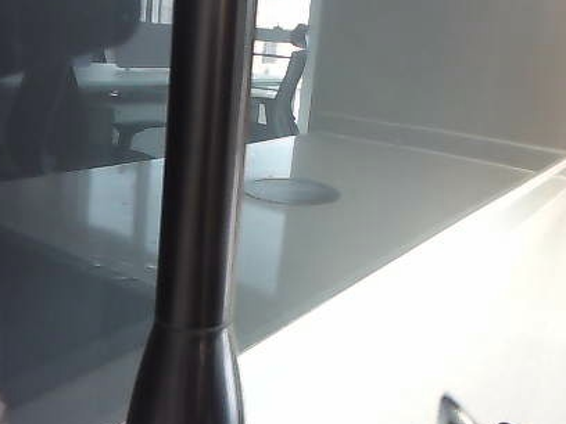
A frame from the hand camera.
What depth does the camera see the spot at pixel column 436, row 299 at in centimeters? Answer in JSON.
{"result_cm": 62.9}
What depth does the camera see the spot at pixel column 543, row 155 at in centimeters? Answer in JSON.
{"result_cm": 100.0}
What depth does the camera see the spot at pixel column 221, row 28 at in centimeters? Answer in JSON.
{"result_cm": 17.2}
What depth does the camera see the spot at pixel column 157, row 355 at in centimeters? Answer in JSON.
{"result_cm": 19.4}
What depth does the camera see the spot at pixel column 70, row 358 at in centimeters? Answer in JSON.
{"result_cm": 26.9}
